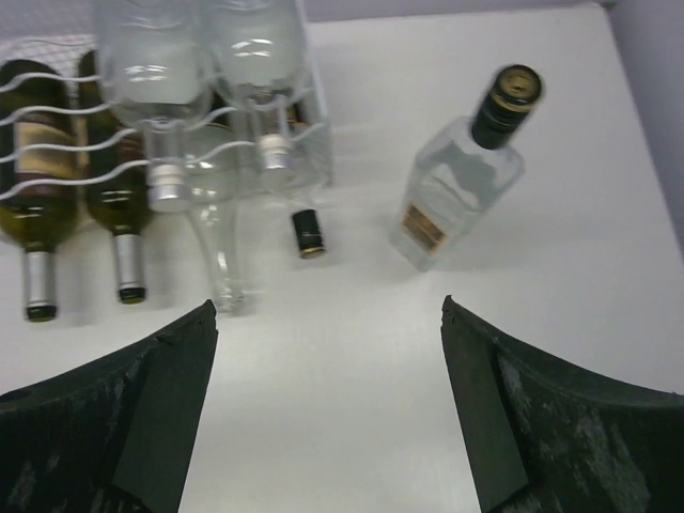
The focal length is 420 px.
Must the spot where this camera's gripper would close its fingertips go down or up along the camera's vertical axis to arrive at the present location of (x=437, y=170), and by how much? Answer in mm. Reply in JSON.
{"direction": "up", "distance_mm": 83}

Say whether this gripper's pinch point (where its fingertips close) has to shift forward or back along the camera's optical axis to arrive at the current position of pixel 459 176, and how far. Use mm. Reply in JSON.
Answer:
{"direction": "forward", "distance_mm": 145}

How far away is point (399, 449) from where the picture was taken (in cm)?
43.4

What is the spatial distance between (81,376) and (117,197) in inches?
15.62

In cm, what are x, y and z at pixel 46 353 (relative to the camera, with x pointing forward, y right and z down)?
(45.4, -32.7, 10.4)

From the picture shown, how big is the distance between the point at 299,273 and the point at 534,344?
276mm

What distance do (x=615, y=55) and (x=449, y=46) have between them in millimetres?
231

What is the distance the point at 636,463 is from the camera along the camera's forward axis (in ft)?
0.178

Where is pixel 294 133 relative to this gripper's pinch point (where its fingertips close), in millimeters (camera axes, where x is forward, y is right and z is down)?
(254, -42, -140)

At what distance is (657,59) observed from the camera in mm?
536

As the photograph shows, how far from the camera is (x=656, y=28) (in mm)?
535

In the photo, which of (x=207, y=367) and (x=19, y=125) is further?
(x=19, y=125)

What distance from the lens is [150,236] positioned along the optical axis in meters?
0.490

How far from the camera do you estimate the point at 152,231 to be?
492 mm

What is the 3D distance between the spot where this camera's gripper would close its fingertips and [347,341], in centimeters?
32.2

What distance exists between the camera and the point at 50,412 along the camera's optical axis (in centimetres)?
6.7

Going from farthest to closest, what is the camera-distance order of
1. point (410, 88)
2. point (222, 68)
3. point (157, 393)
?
point (410, 88), point (222, 68), point (157, 393)

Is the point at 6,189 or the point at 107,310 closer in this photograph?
the point at 6,189

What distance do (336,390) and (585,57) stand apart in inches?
21.78

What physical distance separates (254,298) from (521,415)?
41.4 cm

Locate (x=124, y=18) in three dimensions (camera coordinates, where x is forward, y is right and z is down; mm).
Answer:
(391, -208, -226)

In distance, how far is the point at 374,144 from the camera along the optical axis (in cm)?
52.8

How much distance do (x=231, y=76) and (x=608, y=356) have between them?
1.602 feet

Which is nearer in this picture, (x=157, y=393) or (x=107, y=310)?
(x=157, y=393)

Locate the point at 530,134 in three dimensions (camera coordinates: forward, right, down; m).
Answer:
(0.536, 0.239, -0.160)

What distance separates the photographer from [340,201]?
1.661ft

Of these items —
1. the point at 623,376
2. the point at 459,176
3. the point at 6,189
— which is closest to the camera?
the point at 459,176
